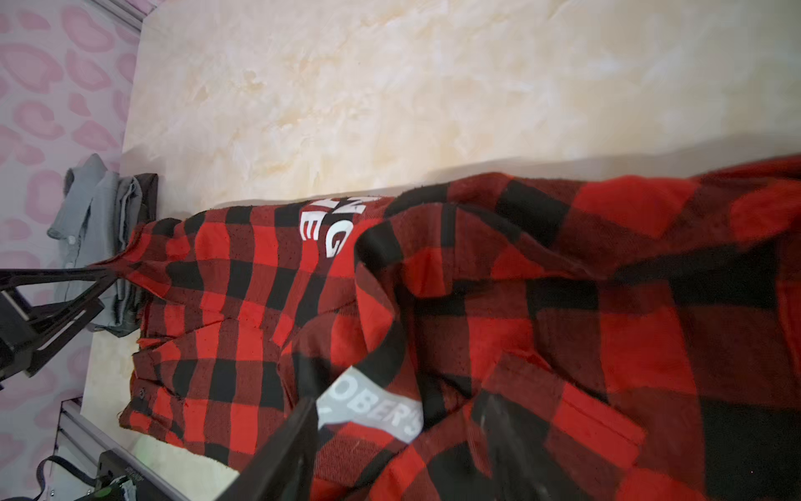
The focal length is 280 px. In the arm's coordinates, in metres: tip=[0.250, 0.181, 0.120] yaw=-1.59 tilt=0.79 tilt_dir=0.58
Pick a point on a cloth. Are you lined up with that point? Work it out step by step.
Cloth: pixel (605, 305)
Spot straight below the gripper: (471, 356)
Offset right in the image ≈ 0.073 m
Offset up in the image ≈ 0.031 m
Image right, in the arm's axes = (cos(yaw), sin(yaw)) = (cos(-1.59), sin(-1.59)) = (-0.019, -1.000)
Image up, in the arm's axes = (-sin(yaw), cos(yaw)) = (1.000, -0.019)
Move = offset right × image right + offset up × image up = 0.073 × (-0.019, -1.000) + 0.031 × (1.000, -0.019) = (0.030, -0.074) m
Target = tip + move = (0.250, 0.181) + (0.030, -0.074) = (0.280, 0.107) m
Length of the move = √(0.030² + (-0.074)²) = 0.080 m
Lined up (within 0.02 m)? 0.080 ≥ 0.02, so no
